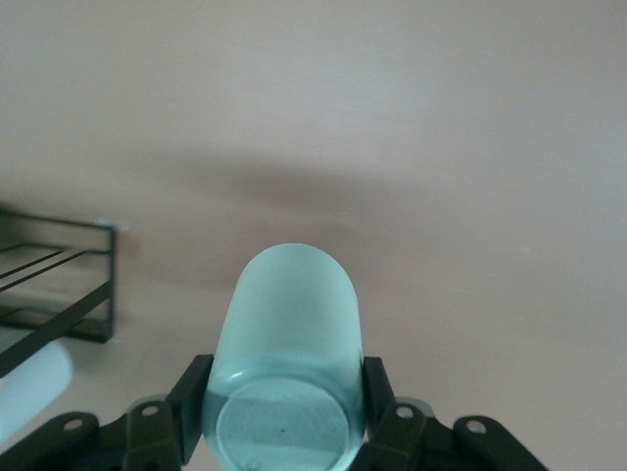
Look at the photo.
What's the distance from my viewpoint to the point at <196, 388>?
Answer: 5.2 inches
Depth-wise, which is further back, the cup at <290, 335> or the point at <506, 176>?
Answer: the point at <506, 176>
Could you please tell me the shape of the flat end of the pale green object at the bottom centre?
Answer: Round
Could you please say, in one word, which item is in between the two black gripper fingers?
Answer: Cup
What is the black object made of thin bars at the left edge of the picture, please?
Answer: A wire rack
